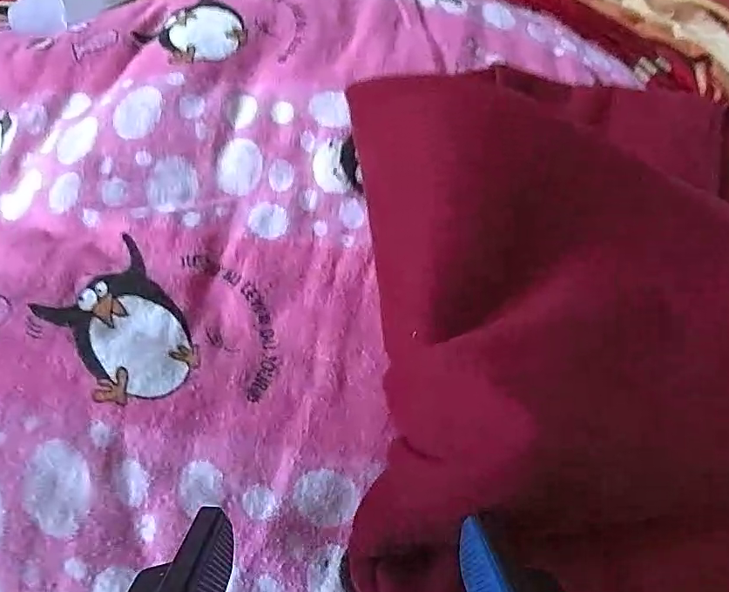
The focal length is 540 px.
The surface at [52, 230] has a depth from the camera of 160 mm.
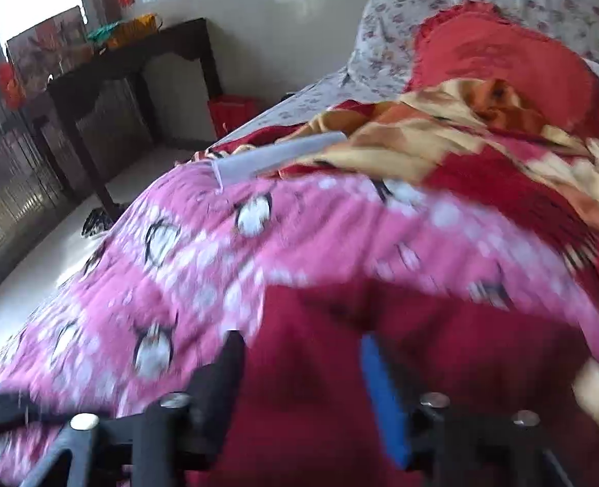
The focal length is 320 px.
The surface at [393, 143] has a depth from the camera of 250 mm.
